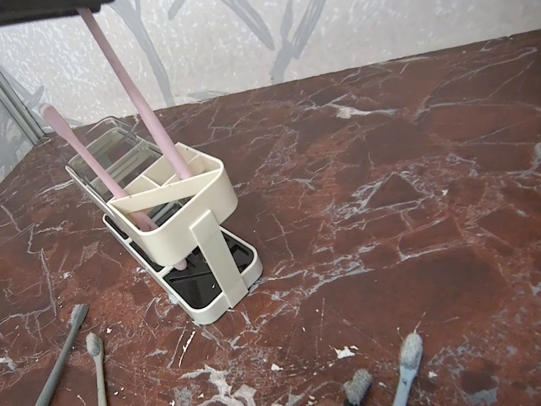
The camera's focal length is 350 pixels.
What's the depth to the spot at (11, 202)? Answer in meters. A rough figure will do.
About 0.56m from the camera.
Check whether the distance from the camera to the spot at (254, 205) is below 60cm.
Yep.
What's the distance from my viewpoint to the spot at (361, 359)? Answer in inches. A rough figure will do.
It's roughly 10in from the lens.
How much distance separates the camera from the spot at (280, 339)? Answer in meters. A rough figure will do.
Estimated at 0.28m.
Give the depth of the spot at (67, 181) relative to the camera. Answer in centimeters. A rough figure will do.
Roughly 55cm.
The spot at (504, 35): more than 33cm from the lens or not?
Yep.
